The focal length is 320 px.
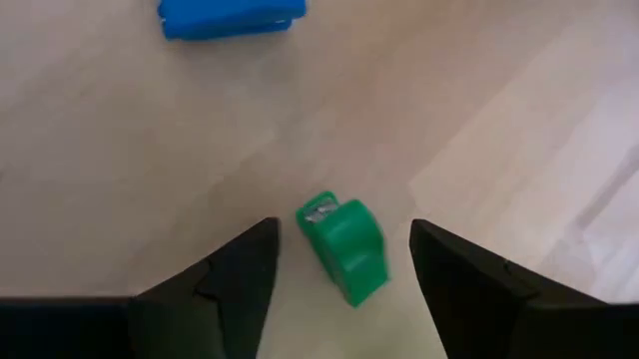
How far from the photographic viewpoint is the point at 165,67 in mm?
90

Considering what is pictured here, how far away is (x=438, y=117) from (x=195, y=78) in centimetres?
9.4

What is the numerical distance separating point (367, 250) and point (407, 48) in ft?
0.254

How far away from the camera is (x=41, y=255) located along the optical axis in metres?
0.083

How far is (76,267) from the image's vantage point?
0.285 feet

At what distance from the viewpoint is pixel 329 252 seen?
0.099 metres

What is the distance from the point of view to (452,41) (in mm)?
131

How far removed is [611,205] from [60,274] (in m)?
0.273

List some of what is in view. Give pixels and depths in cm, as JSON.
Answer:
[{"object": "blue stapler", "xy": [232, 16], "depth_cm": 8.0}, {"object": "small green stapler", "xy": [342, 248], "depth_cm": 9.7}]

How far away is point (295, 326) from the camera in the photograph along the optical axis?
0.117 meters

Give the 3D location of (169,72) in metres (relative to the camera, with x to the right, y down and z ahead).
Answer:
(-0.042, -0.030, 0.090)

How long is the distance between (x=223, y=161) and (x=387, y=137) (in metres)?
0.061

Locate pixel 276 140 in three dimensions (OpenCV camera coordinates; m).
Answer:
(-0.014, -0.013, 0.106)

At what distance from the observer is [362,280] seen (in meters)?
0.103

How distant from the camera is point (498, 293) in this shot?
64 millimetres

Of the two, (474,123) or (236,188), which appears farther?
(474,123)

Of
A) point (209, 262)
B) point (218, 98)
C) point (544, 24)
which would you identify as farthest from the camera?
point (544, 24)

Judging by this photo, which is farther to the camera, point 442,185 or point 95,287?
point 442,185
